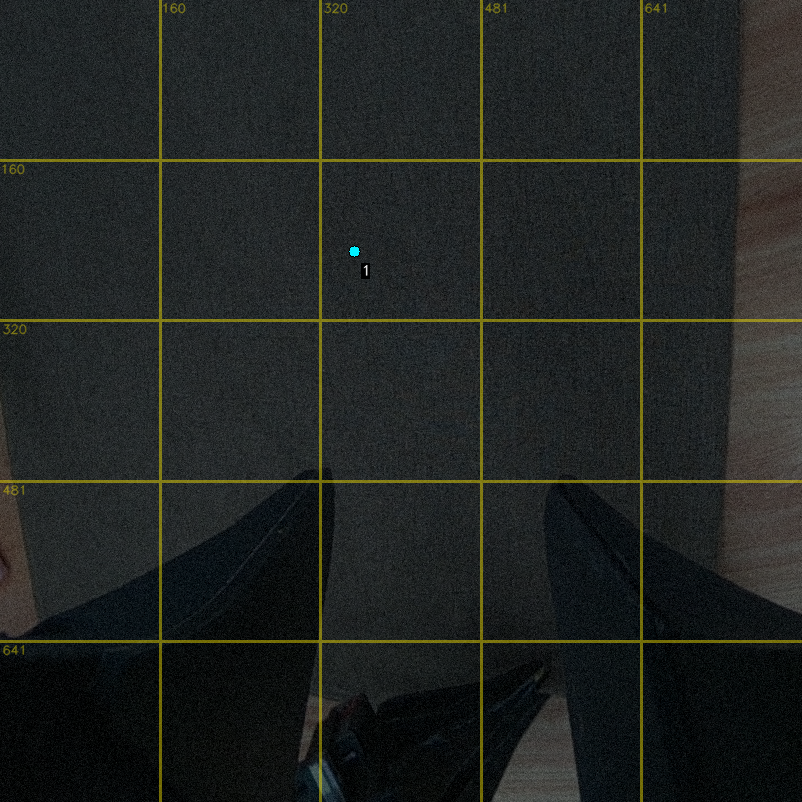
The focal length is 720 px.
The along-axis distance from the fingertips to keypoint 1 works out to 19.2 cm.
